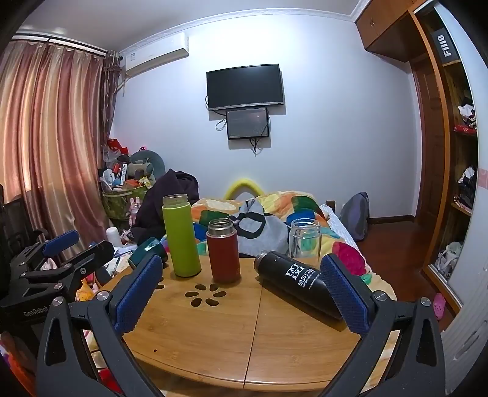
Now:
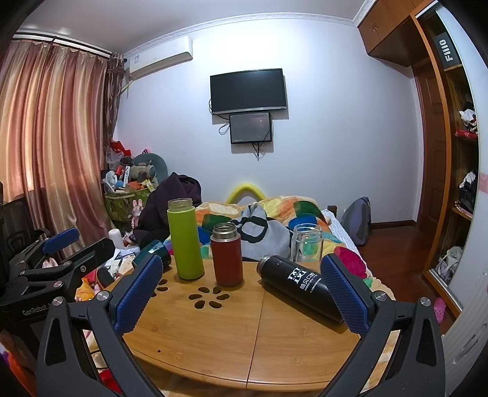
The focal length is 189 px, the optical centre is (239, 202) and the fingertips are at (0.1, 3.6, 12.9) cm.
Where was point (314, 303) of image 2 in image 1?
[313, 300]
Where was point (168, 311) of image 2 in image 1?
[164, 309]
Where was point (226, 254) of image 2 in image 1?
[222, 251]
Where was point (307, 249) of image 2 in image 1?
[305, 244]
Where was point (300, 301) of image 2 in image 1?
[298, 298]
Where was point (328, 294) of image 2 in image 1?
[326, 291]
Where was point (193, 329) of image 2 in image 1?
[189, 328]
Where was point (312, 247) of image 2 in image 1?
[310, 243]
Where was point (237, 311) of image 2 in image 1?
[234, 309]
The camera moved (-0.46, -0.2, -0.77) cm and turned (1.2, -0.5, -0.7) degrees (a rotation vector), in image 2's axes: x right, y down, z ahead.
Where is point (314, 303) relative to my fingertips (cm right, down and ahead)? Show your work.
In image 1: (313, 300)
Lens distortion: too large to triangulate
Depth ≈ 25.7 cm
Right of the camera ≈ 12.1 cm
Down from the camera ≈ 16.3 cm
Offset = (right, down, depth) − fingertips = (12.1, 16.3, 25.7) − (0.1, 3.6, 12.9) = (12.0, 12.7, 12.8) cm
Would the fingertips close on that exact spot? no
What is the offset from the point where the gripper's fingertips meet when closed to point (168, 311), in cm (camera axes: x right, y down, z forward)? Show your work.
In image 1: (164, 309)
Lens distortion: too large to triangulate
Depth ≈ 29.2 cm
Right of the camera ≈ -13.2 cm
Down from the camera ≈ 20.2 cm
Offset = (right, down, depth) − fingertips = (-13.2, 20.2, 29.2) − (0.1, 3.6, 12.9) = (-13.3, 16.6, 16.3) cm
Would the fingertips close on that exact spot? no
